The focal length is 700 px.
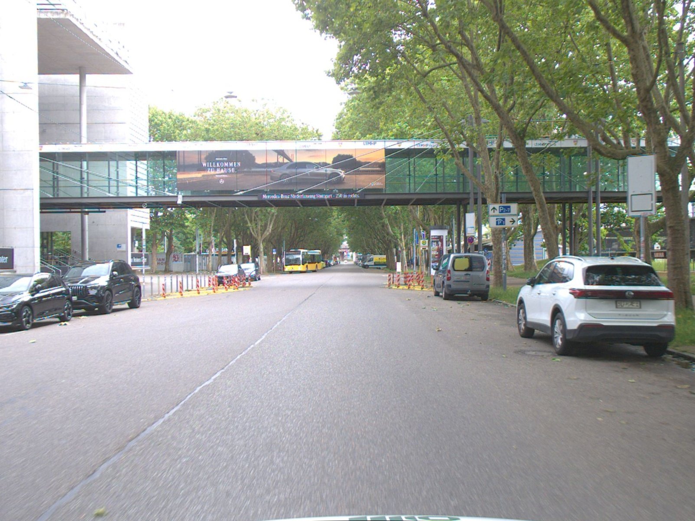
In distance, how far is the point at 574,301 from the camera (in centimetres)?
1138

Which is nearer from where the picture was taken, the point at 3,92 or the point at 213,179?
the point at 3,92

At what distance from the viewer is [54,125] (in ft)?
162

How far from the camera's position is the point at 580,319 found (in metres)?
11.2

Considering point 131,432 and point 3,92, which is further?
point 3,92

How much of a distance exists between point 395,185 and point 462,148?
174 inches

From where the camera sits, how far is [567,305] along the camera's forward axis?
1158 centimetres

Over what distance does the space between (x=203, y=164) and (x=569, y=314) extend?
105 feet

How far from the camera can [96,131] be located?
49.4 meters

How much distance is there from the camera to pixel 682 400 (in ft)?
26.1

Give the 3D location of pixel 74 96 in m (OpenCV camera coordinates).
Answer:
(-19.03, -10.95, 49.44)

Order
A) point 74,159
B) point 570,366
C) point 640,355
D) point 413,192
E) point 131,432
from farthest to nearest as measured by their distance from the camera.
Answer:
point 74,159 → point 413,192 → point 640,355 → point 570,366 → point 131,432

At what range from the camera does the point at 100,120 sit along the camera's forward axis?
49.4 m

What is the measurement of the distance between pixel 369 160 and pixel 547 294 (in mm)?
28374

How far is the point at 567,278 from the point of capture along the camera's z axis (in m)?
11.6

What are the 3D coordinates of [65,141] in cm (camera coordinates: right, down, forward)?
(-1963, -790, 4942)

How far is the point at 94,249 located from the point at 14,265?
14.8 m

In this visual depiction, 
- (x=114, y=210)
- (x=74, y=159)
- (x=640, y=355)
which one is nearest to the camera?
(x=640, y=355)

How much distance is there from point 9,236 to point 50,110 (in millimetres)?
17432

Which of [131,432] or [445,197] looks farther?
[445,197]

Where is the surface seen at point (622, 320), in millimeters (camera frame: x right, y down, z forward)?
(4372, 912, 11018)

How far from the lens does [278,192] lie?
40.4 m

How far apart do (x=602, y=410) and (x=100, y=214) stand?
153 ft
